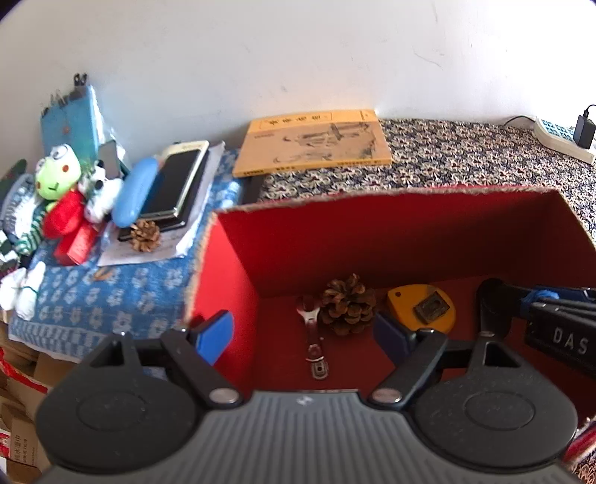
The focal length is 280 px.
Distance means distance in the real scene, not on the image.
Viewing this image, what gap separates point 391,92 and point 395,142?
0.391 ft

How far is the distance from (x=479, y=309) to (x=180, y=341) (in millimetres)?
254

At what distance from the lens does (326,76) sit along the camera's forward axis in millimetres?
444

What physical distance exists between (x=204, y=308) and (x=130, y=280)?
26.9cm

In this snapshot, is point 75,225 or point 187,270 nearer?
point 187,270

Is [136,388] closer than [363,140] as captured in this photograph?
Yes

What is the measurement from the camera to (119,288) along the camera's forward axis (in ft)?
1.101

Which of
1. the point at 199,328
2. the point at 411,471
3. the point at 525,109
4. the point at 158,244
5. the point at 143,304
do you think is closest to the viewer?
the point at 411,471

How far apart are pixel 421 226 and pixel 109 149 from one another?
22.31 inches

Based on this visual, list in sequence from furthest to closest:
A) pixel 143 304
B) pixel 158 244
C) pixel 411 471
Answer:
pixel 158 244
pixel 143 304
pixel 411 471

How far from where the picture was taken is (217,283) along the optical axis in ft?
0.595

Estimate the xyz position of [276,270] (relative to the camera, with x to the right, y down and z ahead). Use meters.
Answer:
(-0.027, 0.021, 0.240)

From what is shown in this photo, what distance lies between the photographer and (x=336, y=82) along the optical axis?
1.485 ft

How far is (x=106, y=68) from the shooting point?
1.262 ft

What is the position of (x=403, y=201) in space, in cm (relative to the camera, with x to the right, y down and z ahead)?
(6.6, -3.1, 18.1)

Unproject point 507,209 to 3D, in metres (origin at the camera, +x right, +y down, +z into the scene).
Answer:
(0.163, -0.031, 0.180)

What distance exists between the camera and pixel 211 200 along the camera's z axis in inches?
16.46

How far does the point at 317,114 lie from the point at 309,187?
0.683 ft

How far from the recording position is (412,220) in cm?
19.4

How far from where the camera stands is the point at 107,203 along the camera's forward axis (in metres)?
0.383

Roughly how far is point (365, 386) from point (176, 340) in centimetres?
18.1

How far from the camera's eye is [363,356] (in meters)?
0.227

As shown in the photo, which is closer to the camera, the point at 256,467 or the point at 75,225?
the point at 256,467
